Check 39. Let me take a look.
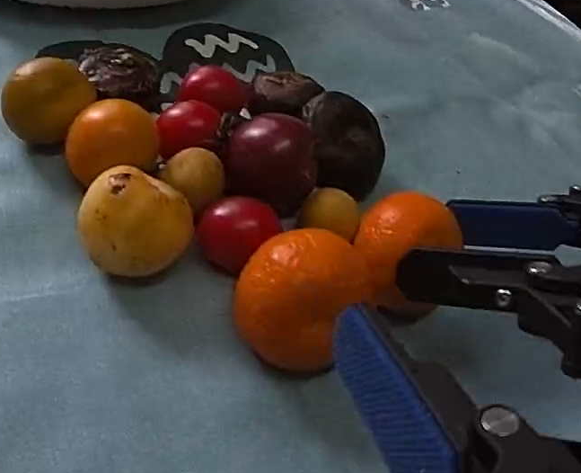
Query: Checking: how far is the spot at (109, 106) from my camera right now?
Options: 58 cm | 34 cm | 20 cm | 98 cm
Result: 20 cm
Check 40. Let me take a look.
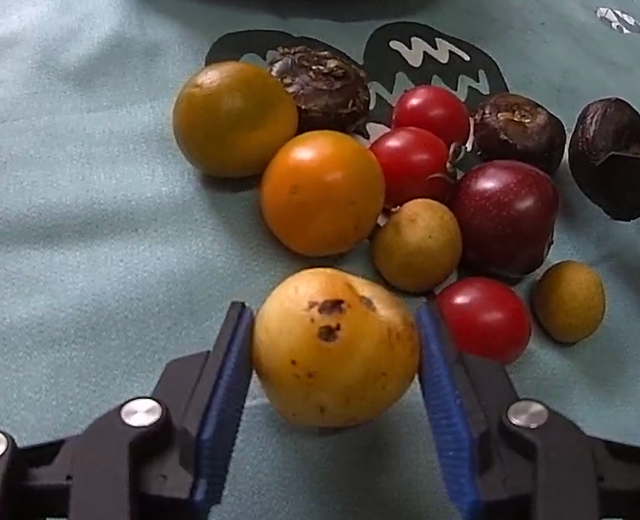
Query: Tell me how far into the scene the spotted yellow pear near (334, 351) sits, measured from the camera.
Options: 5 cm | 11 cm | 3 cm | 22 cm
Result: 11 cm
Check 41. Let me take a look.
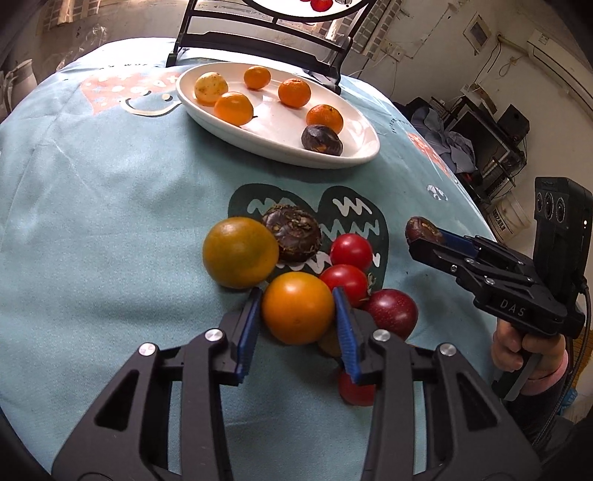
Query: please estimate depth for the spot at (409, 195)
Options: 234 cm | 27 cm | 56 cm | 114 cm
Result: 27 cm
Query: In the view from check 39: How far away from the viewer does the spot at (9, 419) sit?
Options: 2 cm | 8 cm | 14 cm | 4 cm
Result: 14 cm
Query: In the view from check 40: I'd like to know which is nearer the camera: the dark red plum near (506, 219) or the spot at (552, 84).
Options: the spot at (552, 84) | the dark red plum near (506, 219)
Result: the dark red plum near (506, 219)
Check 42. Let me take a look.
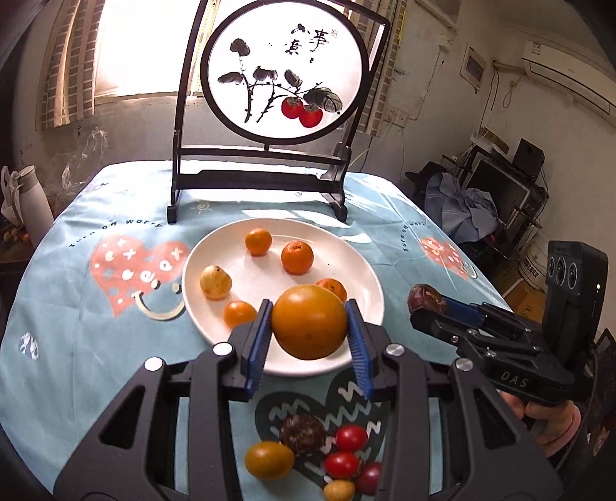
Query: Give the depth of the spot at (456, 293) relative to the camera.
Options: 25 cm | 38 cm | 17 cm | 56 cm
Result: 38 cm
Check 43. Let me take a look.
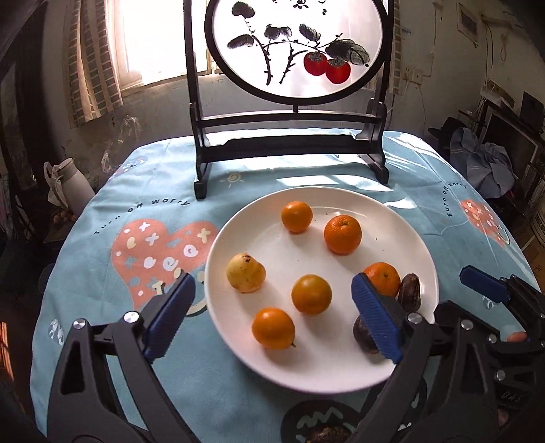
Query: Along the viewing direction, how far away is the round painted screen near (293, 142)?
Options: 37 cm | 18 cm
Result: 37 cm
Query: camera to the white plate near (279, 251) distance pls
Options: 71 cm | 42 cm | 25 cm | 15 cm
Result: 25 cm
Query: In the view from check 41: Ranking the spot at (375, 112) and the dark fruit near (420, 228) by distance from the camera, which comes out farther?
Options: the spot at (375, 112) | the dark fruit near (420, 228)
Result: the spot at (375, 112)
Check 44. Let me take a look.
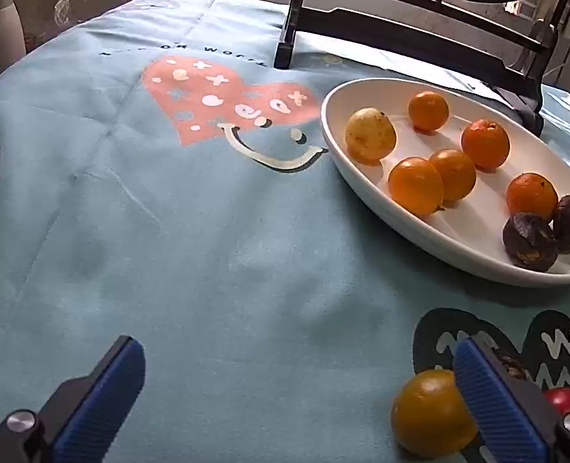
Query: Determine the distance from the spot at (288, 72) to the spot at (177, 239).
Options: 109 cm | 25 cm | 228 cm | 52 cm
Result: 25 cm
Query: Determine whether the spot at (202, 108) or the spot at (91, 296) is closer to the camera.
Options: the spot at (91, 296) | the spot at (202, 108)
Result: the spot at (91, 296)
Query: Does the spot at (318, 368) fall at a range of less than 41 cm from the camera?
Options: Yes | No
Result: Yes
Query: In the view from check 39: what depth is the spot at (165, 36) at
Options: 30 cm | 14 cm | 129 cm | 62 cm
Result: 30 cm
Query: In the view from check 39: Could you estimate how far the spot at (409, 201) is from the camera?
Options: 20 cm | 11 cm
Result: 20 cm
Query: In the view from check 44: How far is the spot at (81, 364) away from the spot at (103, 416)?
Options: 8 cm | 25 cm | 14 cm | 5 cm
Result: 8 cm
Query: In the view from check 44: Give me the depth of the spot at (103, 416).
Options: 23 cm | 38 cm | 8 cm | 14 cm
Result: 8 cm
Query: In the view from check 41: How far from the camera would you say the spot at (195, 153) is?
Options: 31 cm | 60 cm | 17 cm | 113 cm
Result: 17 cm
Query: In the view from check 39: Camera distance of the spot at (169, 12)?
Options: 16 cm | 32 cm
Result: 32 cm
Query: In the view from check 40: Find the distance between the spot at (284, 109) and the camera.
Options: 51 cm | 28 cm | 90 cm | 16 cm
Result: 16 cm
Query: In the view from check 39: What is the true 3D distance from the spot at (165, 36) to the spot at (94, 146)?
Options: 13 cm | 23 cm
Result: 13 cm
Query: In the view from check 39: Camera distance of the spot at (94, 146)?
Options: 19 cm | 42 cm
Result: 19 cm
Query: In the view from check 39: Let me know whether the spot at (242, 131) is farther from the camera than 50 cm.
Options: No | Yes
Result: No
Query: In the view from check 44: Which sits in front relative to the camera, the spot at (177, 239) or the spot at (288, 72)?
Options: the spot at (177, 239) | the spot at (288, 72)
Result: the spot at (177, 239)
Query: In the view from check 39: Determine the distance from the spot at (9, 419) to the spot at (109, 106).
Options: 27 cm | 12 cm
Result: 12 cm
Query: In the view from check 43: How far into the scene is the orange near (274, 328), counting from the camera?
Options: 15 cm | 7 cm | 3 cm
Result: 15 cm
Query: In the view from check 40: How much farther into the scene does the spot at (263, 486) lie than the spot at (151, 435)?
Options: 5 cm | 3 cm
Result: 5 cm
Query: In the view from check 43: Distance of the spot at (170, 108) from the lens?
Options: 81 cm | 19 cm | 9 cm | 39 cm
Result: 81 cm
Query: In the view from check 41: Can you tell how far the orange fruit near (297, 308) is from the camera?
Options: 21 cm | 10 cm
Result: 10 cm
